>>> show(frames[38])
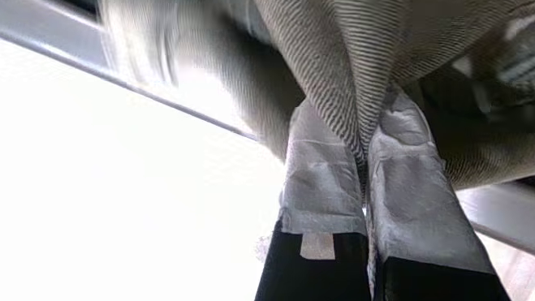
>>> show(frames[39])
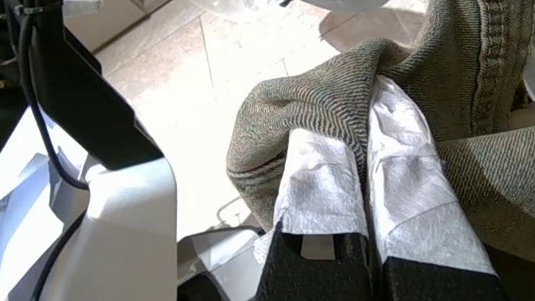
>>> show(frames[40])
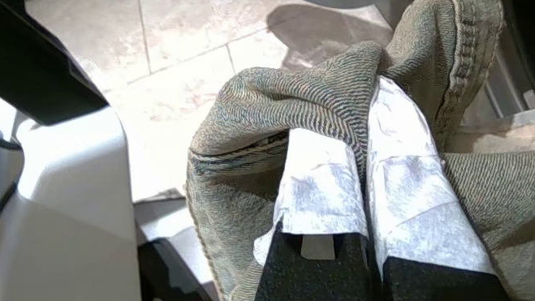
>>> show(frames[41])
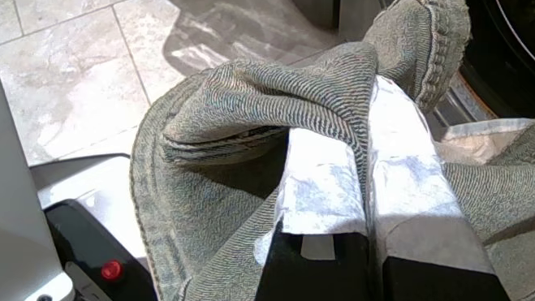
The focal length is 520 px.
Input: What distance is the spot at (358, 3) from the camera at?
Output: 84.2 cm.
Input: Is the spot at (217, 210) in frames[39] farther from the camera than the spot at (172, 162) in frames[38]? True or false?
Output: True.
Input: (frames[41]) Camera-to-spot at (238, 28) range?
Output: 121.3 cm.
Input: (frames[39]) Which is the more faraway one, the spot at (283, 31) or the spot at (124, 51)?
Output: The spot at (124, 51).
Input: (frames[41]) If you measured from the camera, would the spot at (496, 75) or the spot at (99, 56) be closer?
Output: The spot at (496, 75).
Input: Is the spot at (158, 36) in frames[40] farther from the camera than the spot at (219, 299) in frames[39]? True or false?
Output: True.
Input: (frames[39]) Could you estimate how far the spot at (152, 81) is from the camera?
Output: 160.8 cm.
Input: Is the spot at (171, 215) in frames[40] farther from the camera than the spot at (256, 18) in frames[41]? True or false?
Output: False.
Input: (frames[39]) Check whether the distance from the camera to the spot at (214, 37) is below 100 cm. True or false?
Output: False.
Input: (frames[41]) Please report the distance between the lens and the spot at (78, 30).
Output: 125.1 cm.
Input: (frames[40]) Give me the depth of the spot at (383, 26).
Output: 117.7 cm.
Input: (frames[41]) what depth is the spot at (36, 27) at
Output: 126.8 cm.
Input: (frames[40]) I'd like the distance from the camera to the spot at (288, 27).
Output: 131.4 cm.
